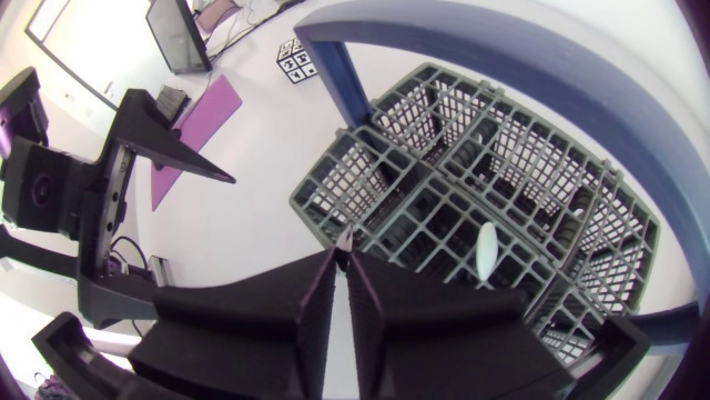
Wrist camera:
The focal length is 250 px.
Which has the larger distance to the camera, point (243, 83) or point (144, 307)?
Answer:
point (243, 83)
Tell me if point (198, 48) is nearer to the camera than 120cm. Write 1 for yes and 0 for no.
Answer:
1
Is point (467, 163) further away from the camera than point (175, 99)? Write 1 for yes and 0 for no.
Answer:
0
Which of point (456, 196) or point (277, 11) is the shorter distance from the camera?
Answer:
point (456, 196)
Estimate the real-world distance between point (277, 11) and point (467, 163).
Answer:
84.8cm
